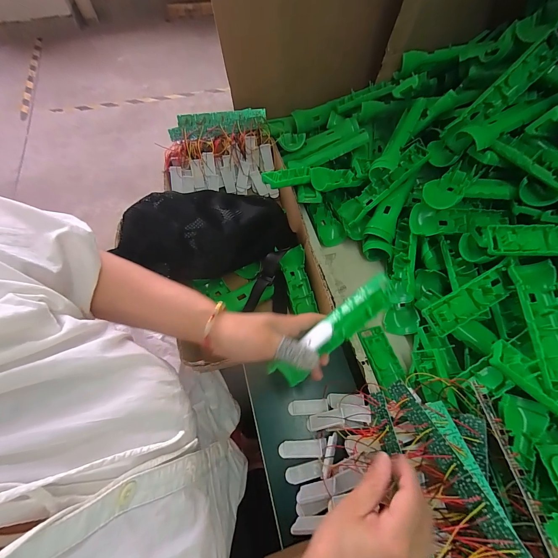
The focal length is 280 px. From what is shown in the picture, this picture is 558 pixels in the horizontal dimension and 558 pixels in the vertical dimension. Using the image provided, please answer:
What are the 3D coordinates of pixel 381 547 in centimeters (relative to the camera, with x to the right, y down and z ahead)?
(7.3, 19.1, 20.1)

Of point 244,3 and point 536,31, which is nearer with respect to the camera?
point 536,31

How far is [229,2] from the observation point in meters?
0.628

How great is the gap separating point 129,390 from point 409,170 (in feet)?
1.483

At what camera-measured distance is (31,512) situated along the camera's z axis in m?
0.146

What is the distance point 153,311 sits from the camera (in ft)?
0.981

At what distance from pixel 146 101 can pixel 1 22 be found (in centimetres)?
53.4

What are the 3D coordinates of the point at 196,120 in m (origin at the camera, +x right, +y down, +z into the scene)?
(-0.151, -0.291, 0.519)

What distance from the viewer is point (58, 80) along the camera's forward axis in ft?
4.104

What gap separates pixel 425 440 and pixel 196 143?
0.557 metres

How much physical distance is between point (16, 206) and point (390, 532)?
386mm

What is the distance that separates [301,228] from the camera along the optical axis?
1.555 ft

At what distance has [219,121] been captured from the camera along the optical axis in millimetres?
523

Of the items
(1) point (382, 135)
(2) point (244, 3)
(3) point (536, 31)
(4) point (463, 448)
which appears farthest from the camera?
(2) point (244, 3)

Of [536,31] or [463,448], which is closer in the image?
[463,448]

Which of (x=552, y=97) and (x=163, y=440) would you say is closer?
(x=163, y=440)

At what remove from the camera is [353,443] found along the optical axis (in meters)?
0.362

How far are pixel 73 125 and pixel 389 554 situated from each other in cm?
173.6

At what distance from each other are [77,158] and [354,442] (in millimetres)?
1608

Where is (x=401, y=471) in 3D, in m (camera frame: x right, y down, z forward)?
(0.107, 0.169, 0.248)

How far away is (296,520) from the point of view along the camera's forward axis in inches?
14.01

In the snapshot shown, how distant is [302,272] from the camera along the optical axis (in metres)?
0.477

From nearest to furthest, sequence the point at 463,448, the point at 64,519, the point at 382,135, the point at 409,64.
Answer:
the point at 64,519, the point at 463,448, the point at 409,64, the point at 382,135
